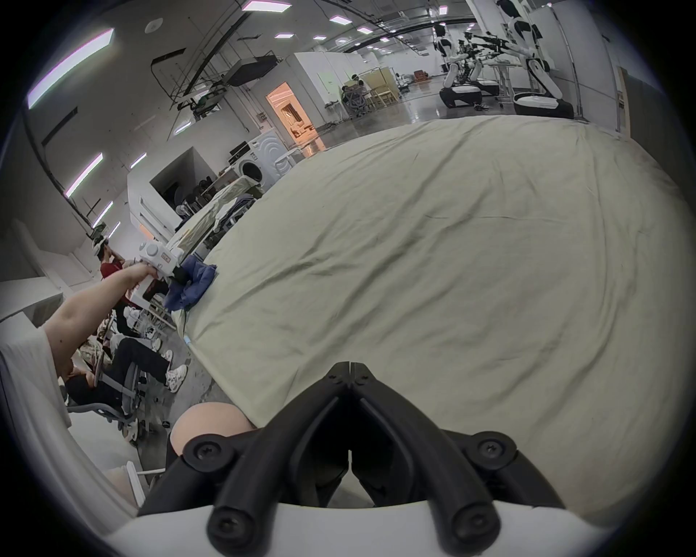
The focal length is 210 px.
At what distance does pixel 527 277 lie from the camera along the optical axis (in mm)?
182

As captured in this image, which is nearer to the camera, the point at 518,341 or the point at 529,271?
the point at 518,341

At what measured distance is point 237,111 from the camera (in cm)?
513.6

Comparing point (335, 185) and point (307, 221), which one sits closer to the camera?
point (307, 221)

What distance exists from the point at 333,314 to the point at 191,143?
26.088 feet

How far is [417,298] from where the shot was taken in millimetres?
238

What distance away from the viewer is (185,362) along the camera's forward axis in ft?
4.02

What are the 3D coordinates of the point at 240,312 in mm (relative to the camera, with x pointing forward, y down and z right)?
(393, 70, -225)

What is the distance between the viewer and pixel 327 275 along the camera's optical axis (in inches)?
13.27

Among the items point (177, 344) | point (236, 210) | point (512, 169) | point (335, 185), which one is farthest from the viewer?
point (177, 344)

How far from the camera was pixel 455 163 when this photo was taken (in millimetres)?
395

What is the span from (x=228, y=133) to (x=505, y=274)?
8464 millimetres

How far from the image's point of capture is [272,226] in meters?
0.61

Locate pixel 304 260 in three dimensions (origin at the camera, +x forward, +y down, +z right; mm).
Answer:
(395, -36, -85)

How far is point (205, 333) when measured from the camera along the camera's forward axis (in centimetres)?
41.5

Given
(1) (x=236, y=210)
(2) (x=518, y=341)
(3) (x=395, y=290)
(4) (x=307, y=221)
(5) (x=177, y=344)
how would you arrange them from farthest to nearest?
(5) (x=177, y=344) > (1) (x=236, y=210) > (4) (x=307, y=221) > (3) (x=395, y=290) > (2) (x=518, y=341)

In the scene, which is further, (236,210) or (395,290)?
(236,210)

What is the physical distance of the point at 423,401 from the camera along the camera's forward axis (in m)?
0.17

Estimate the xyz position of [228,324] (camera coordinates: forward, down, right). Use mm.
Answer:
(386, 97, -255)

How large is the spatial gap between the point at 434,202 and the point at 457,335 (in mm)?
248

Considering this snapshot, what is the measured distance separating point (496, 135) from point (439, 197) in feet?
1.35

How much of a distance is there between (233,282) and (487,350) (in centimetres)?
55.3

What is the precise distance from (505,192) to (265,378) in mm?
496
